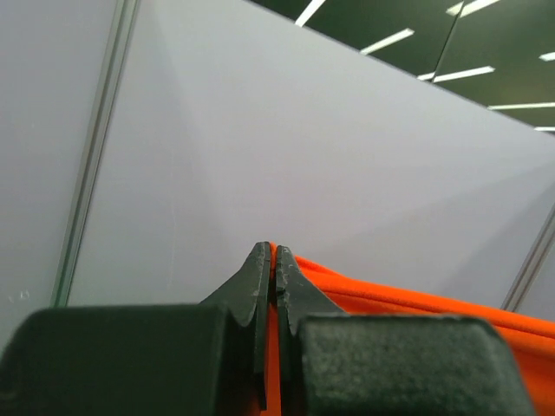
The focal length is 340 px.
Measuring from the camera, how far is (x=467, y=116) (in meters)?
0.836

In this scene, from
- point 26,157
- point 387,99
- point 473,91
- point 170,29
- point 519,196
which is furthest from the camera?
point 473,91

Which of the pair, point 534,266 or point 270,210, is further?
point 534,266

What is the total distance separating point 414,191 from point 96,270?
2.660 feet

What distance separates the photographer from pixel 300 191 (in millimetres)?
825

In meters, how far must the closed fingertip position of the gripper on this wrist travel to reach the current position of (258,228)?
0.687

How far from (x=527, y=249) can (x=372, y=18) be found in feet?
4.682

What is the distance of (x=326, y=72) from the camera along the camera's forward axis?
29.90 inches

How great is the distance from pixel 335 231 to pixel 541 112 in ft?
5.254

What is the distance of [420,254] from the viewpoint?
925 mm

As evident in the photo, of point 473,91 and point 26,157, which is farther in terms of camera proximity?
point 473,91

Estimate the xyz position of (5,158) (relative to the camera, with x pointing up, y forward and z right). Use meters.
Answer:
(0.077, 0.486, -0.398)

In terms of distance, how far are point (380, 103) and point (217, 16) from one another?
41.0 cm

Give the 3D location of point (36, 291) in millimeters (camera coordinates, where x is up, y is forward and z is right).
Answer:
(-165, 683, -495)

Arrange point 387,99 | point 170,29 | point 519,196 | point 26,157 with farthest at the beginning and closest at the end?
point 519,196 > point 387,99 > point 170,29 > point 26,157

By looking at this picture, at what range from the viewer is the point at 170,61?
0.712m

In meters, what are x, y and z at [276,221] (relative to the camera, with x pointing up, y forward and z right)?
(-0.025, 0.836, -0.006)

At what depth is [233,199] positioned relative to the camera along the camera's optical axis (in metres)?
0.806

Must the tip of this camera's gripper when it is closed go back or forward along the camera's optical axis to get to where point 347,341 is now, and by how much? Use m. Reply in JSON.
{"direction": "back", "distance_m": 0.110}

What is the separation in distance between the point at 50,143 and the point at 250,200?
1.351 feet

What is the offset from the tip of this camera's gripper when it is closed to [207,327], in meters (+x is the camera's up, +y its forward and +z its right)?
(0.006, -0.110, -0.006)

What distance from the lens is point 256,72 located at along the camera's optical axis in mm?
740

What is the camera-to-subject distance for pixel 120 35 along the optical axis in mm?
677

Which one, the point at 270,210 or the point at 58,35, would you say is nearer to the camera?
the point at 58,35

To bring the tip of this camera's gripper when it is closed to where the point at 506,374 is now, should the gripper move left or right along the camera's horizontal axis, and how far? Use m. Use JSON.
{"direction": "right", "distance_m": 0.022}

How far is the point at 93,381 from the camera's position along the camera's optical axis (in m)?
0.029

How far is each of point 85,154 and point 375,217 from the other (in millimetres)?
695
